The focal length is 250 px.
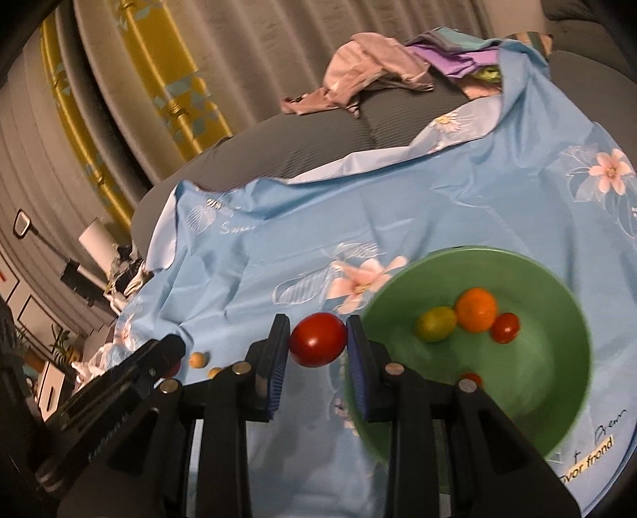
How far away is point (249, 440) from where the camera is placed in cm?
21.3

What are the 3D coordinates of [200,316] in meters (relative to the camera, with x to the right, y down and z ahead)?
(-0.189, 0.088, 0.348)

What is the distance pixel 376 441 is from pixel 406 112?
1.863ft

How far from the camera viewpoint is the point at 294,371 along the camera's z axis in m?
0.264

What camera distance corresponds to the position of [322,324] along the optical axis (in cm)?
11.2

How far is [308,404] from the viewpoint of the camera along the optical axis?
0.228m

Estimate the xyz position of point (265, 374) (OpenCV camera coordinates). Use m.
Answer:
(-0.019, 0.040, 0.077)

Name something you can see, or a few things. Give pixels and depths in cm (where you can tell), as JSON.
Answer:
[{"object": "yellow-green fruit", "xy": [436, 324], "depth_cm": 20.9}, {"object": "orange fruit", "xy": [477, 310], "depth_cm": 19.2}, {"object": "green bowl", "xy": [557, 383]}, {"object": "red tomato", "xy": [317, 345], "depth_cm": 10.7}, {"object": "blue flowered cloth", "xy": [279, 255], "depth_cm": 42.9}]

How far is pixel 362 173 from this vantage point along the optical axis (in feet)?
1.620

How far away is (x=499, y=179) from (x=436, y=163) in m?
0.137

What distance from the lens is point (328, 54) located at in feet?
2.299

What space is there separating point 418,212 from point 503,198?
165 mm

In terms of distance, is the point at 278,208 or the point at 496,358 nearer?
the point at 496,358

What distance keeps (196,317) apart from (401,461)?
1.248 feet

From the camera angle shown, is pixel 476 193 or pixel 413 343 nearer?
pixel 413 343

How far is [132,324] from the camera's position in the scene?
41.6 centimetres

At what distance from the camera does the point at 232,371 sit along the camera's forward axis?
7.5 cm

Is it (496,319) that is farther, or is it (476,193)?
(476,193)
